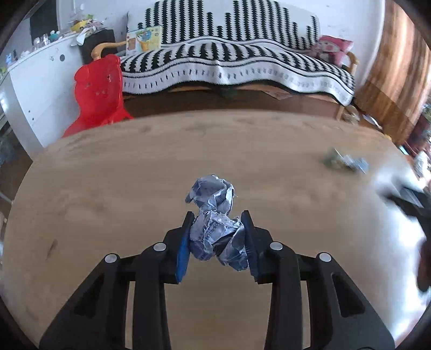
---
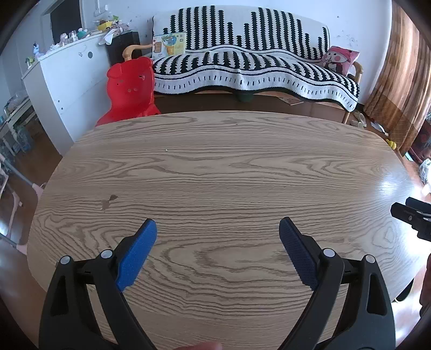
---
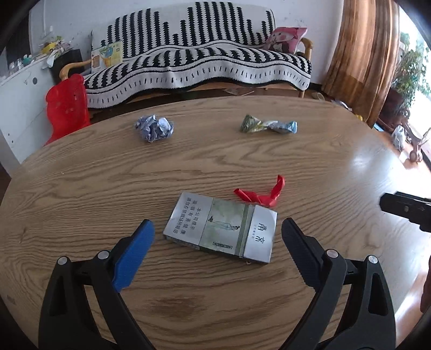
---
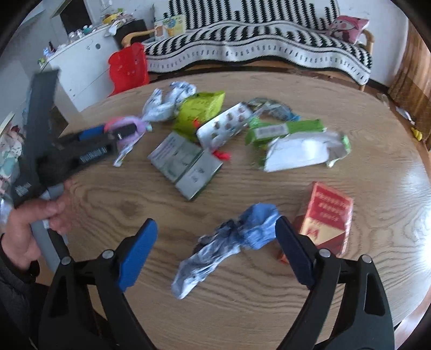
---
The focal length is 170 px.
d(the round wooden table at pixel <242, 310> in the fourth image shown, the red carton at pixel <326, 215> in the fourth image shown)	12.2 centimeters
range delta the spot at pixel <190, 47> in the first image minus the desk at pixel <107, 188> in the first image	50.1 centimeters
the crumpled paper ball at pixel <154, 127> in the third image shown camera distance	23.4 centimeters
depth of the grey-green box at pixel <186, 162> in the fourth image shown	20.2 centimeters
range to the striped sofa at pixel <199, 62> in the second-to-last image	71.4 centimeters
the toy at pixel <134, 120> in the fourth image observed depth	19.5 centimeters
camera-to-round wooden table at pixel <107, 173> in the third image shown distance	21.4 centimeters
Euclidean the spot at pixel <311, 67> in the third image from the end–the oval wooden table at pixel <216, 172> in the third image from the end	103.5 centimeters
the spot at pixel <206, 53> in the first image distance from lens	65.6 centimeters
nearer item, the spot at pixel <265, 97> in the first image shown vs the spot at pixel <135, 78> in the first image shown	the spot at pixel <135, 78> in the first image shown
